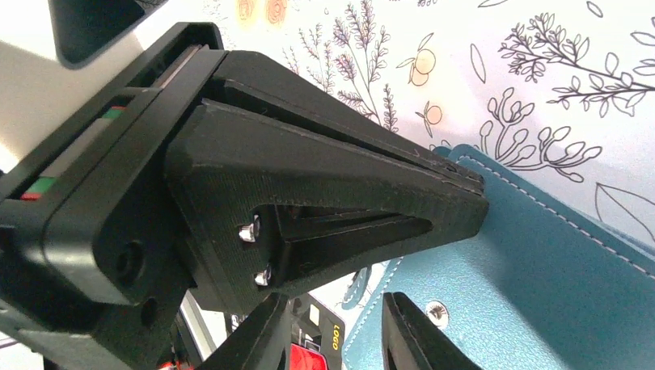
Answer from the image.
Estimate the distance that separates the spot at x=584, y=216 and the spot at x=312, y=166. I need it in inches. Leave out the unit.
2.8
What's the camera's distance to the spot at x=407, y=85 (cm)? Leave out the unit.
13.7
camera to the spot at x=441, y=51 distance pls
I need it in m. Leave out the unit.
0.124
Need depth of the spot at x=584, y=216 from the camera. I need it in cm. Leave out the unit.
8.6
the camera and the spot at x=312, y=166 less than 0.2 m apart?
Yes
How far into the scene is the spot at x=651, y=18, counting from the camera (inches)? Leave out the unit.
3.2
